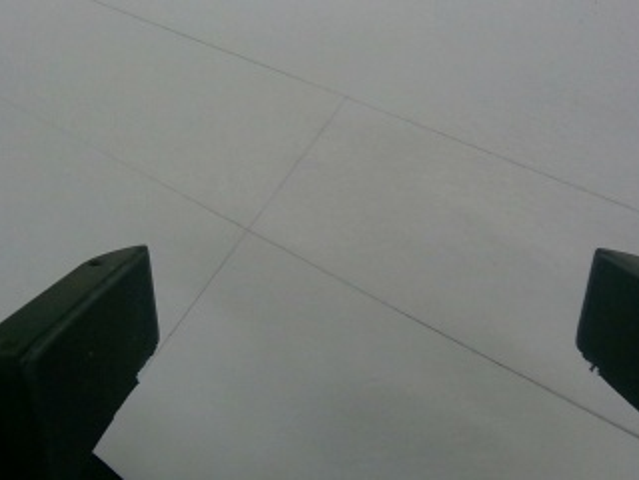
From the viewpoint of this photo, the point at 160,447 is 6.6 in away.
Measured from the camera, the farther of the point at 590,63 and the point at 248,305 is the point at 590,63.
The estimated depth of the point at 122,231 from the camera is 8.4 in.
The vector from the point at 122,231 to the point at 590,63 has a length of 10.2 in.
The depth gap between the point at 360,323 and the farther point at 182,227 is 1.2 in.
